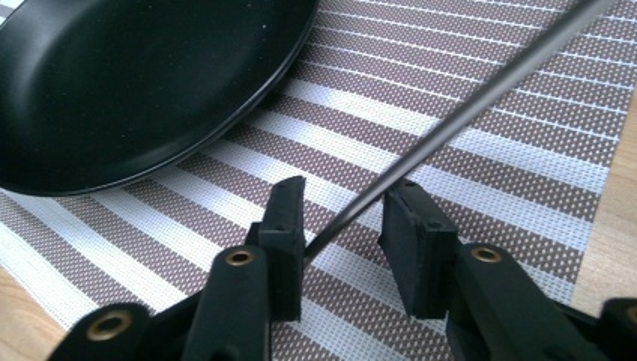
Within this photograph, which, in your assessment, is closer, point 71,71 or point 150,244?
point 150,244

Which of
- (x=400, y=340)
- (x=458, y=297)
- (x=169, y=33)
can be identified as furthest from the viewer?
(x=169, y=33)

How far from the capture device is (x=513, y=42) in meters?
0.150

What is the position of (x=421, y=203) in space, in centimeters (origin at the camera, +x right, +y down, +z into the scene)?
(2.6, 0.6, 8.1)

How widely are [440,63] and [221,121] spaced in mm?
104

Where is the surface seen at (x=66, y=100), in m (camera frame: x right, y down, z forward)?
(-0.148, -0.047, 0.191)

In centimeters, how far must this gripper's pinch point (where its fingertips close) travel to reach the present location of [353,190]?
2.4

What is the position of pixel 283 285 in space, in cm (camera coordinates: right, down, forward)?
(-0.8, 2.4, 7.4)

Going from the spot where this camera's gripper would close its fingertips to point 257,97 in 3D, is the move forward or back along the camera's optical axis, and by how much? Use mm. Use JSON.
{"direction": "forward", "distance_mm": 21}

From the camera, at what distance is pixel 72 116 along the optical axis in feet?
0.600

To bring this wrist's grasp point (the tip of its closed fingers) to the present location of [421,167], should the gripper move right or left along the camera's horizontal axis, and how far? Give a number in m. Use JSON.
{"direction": "right", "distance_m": 0.033}

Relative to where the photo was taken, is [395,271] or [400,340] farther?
[400,340]

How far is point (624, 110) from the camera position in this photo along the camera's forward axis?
125 mm

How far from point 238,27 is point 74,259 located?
0.146m

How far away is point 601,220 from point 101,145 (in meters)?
0.214

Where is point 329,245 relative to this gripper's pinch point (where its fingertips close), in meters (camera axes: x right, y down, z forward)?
(-0.004, 0.019, 0.015)

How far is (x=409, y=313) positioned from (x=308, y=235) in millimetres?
59

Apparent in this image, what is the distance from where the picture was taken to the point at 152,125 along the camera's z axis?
166 mm

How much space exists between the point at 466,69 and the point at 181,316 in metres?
0.149

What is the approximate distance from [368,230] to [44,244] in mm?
158

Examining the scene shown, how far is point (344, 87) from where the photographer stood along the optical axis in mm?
160

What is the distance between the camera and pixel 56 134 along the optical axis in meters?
0.175

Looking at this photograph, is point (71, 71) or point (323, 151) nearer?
point (323, 151)

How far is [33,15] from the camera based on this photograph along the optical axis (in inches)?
8.42

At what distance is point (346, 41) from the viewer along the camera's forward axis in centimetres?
17.4

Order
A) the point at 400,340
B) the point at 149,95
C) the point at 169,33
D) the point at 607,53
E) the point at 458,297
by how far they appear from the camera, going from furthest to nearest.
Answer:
the point at 169,33, the point at 149,95, the point at 607,53, the point at 400,340, the point at 458,297

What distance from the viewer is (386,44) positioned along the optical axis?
0.167 metres
